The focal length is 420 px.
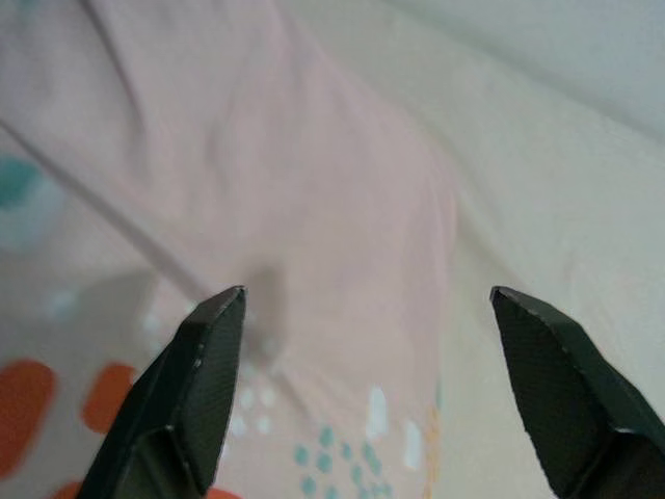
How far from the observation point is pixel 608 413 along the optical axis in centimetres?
6.8

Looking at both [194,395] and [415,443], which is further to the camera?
[415,443]

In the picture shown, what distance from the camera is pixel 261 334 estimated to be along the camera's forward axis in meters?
0.19

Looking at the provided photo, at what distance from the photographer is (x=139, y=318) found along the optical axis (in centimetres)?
16.3

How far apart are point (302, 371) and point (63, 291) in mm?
104

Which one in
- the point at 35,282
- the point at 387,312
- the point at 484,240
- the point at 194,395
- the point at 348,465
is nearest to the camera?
the point at 194,395

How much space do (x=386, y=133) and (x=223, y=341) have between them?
24.4 centimetres

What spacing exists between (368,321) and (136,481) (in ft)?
0.58

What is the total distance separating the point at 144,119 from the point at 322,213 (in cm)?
10.0

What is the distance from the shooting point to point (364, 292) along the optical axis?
237mm

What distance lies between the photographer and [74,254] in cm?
16.1

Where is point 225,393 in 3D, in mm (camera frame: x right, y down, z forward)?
(-23, 32, 91)

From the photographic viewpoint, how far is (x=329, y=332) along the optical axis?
0.699 feet

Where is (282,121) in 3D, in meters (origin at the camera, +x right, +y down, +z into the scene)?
(-0.030, -0.073, 0.247)

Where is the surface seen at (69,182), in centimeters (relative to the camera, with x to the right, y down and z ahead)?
(-10.5, -2.5, 16.7)

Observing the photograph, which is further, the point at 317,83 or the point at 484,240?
the point at 484,240

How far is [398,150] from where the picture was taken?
31.0cm

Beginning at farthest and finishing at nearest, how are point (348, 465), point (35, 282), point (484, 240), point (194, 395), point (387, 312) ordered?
point (484, 240) → point (387, 312) → point (348, 465) → point (35, 282) → point (194, 395)

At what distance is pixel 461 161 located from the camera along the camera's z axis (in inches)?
19.58

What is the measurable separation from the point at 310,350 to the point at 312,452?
0.146 ft

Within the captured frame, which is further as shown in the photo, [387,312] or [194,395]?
[387,312]

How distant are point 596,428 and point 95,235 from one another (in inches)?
6.76

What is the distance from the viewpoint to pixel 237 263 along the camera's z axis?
194mm
